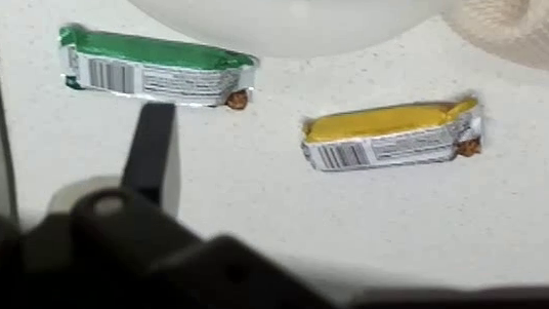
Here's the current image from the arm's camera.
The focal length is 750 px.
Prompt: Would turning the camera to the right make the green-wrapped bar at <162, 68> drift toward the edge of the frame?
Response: Yes

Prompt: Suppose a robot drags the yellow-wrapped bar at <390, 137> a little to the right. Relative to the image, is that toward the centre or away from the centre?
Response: Away from the centre

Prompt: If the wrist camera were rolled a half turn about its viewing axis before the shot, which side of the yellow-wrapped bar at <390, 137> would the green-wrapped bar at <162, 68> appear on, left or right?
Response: Right

